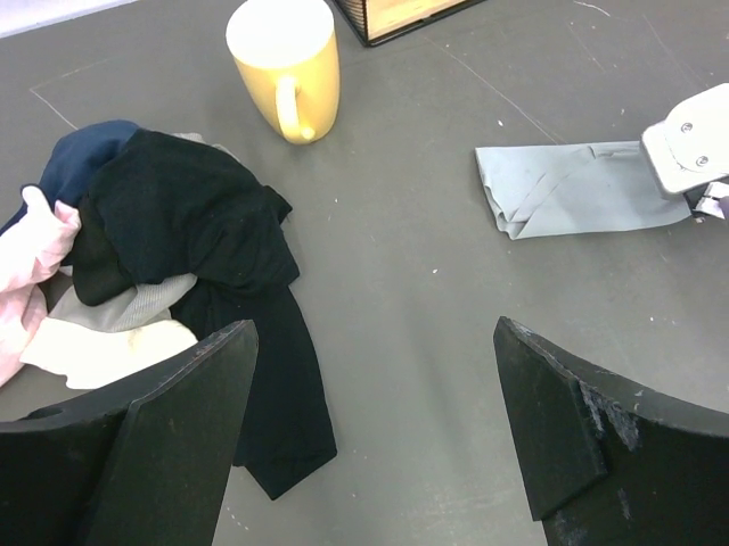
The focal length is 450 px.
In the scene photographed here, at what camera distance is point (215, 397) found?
112 mm

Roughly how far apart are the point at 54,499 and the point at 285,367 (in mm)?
274

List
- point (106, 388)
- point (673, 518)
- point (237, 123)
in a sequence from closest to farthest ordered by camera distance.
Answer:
point (673, 518), point (106, 388), point (237, 123)

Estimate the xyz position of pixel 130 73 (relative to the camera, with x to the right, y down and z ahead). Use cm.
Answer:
(-24.9, -20.8, 45.7)

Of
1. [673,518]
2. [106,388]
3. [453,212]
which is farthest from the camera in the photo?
[453,212]

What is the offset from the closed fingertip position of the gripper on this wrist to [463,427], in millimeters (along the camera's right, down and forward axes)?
(66, 91, 169)

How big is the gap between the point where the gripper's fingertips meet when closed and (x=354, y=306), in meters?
0.206

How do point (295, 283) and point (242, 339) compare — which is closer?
point (242, 339)

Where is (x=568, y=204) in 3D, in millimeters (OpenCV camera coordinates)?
(168, -59, 376)

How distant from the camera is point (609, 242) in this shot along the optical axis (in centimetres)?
36.1

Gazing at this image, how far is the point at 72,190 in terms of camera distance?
0.334 m

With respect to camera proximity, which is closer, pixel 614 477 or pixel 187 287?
pixel 614 477

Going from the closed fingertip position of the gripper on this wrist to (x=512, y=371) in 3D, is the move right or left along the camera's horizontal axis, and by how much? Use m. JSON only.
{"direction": "right", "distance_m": 0.040}

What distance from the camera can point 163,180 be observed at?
0.305m

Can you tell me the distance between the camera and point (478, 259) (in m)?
0.363

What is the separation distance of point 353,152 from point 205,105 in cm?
16.1

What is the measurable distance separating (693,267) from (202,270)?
0.383 meters

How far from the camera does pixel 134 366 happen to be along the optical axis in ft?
1.043

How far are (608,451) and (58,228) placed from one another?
36.0cm

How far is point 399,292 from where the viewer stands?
357 millimetres

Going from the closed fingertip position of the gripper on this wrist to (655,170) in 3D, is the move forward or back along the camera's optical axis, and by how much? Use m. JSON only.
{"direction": "forward", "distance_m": 0.090}

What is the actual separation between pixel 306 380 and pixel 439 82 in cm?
30.5

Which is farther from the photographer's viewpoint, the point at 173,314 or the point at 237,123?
the point at 237,123

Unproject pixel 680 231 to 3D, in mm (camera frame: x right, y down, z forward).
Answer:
(255, -35, 362)

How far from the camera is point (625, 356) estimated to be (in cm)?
32.9

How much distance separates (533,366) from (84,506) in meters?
0.096

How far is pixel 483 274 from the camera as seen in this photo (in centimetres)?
35.8
